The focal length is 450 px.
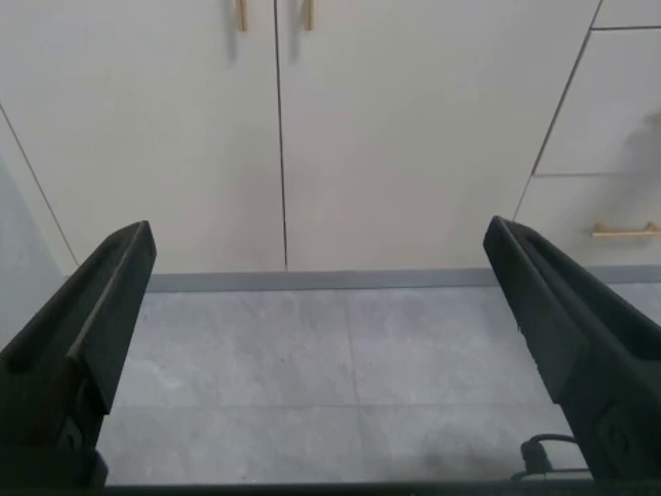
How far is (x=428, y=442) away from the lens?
2.690ft

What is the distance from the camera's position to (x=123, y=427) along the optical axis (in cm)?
79.3

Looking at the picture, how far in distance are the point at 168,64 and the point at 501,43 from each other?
1.510ft

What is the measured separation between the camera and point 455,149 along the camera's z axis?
0.760 m

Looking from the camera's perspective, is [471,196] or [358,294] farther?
[358,294]

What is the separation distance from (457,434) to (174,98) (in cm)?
74.5

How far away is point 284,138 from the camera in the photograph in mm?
714

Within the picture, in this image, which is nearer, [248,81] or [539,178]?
[248,81]

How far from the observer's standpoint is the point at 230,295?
3.323ft

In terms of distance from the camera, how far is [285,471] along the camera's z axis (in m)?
0.762

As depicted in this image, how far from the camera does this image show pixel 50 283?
813 mm

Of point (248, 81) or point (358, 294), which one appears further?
point (358, 294)

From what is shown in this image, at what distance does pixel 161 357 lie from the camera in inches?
35.44

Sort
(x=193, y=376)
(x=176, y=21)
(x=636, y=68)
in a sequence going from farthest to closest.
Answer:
1. (x=193, y=376)
2. (x=636, y=68)
3. (x=176, y=21)

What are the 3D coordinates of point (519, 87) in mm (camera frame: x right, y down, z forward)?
(275, -235, 693)

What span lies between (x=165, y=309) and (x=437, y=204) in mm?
613

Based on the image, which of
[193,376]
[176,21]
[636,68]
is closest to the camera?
[176,21]

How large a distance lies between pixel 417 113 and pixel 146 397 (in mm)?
706

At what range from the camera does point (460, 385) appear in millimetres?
900

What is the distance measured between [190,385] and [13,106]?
0.569 meters

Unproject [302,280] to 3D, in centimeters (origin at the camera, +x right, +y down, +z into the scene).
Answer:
(-6.7, 7.4, 102.4)

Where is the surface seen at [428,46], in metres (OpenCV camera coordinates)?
(0.132, -0.276, 0.636)

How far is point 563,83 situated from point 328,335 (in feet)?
2.005
